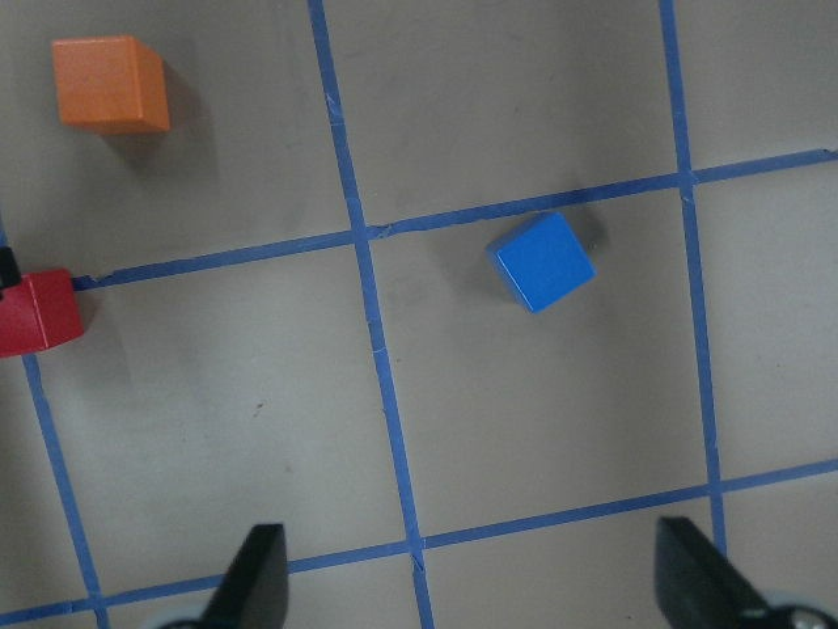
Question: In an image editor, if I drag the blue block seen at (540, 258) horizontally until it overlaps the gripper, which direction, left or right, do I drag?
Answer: left

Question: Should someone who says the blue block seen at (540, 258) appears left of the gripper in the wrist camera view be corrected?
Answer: yes

